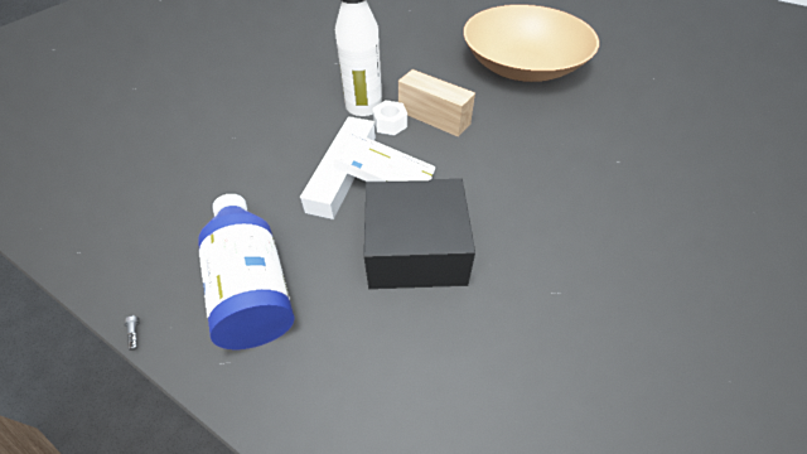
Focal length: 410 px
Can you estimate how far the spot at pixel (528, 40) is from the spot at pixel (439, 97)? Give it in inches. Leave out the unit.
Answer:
10.2
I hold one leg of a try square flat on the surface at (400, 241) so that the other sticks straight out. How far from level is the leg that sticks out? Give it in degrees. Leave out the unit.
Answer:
90
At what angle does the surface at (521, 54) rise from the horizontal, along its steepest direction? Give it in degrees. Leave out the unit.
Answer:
0
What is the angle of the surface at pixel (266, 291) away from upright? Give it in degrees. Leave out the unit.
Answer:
52
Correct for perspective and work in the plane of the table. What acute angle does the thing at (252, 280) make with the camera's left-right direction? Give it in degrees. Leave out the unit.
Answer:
68
